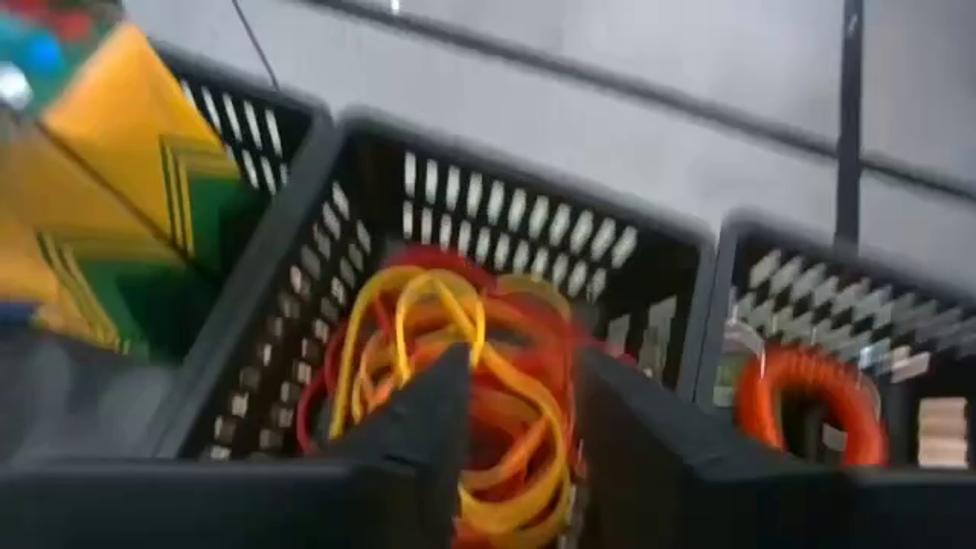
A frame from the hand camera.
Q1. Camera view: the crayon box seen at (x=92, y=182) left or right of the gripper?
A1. left

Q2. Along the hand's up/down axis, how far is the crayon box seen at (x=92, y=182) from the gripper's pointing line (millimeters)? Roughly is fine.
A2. up 40

